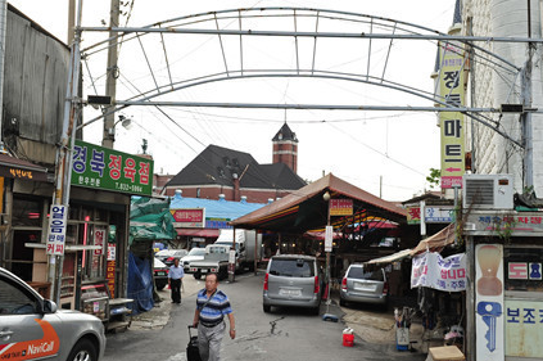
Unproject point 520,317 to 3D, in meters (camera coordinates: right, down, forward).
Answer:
(4.13, 2.28, 9.31)

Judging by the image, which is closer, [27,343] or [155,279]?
[27,343]

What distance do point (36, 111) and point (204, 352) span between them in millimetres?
7374

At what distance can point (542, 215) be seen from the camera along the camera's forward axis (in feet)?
30.2

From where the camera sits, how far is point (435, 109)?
11.9 meters

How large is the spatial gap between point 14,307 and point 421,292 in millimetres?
9824

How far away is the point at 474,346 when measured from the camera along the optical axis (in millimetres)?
9373

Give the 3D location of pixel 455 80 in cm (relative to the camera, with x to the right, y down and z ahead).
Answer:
(608, -331, 1858)

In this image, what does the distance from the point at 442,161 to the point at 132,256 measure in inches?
399

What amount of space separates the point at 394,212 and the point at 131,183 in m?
11.6

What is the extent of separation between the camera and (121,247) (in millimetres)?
16408

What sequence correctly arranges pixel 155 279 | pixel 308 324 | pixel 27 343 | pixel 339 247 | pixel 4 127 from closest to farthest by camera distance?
1. pixel 27 343
2. pixel 4 127
3. pixel 308 324
4. pixel 155 279
5. pixel 339 247

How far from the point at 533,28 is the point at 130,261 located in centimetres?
1283

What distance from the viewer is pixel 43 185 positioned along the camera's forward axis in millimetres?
12759

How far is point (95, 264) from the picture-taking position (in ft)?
50.5

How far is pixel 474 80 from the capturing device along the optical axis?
20.1 meters

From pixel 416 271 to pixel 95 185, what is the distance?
25.3ft

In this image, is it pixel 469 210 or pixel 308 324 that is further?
pixel 308 324

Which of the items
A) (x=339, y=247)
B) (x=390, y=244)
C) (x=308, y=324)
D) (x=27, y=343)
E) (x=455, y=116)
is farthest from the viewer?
(x=390, y=244)

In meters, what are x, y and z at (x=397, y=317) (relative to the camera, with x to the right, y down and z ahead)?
(2.81, 3.06, 12.62)

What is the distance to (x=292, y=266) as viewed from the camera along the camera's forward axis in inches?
695

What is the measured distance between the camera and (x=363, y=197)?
72.1 ft
